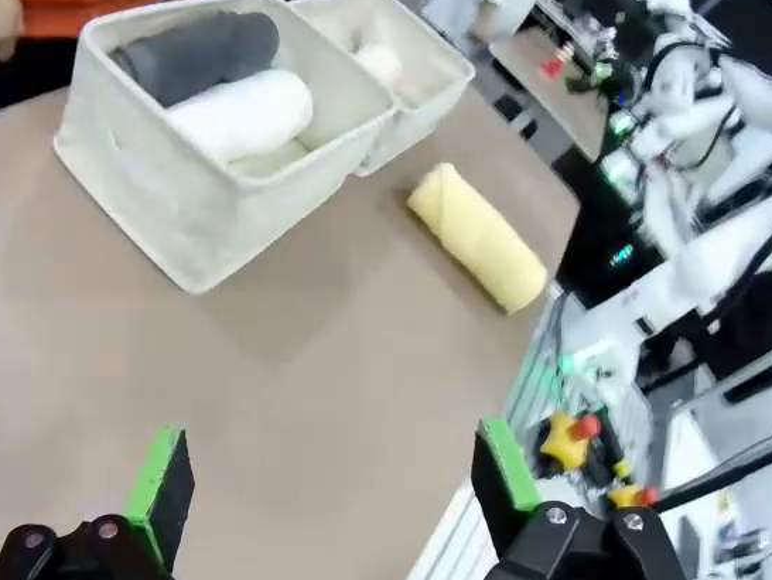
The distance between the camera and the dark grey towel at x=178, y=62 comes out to 42.5 cm.
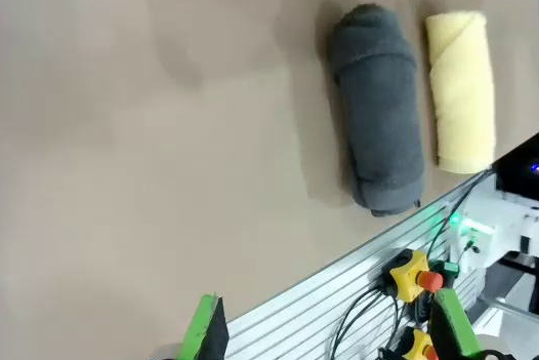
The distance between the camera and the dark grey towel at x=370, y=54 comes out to 30.7 cm.
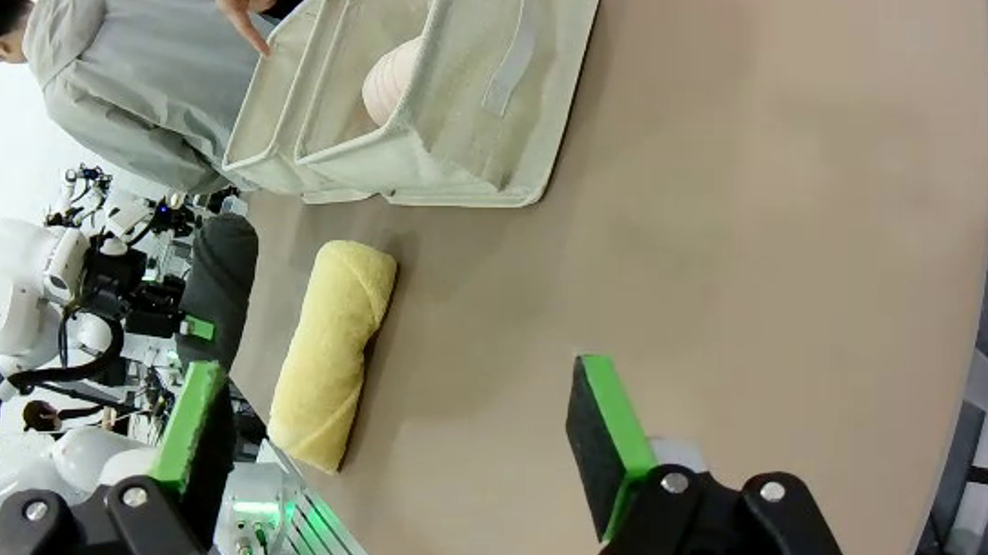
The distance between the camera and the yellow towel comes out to 60.7 cm.
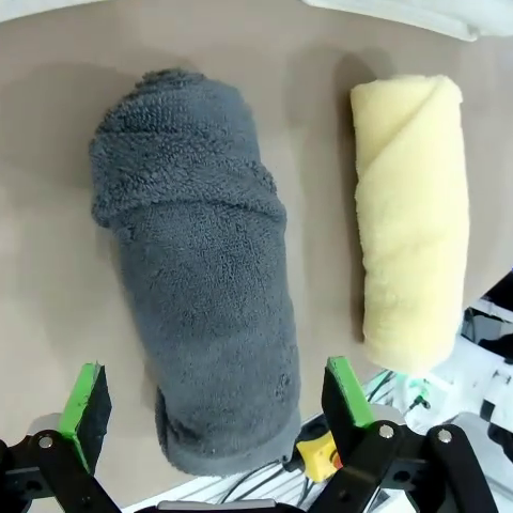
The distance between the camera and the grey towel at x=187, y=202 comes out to 13.5 cm.
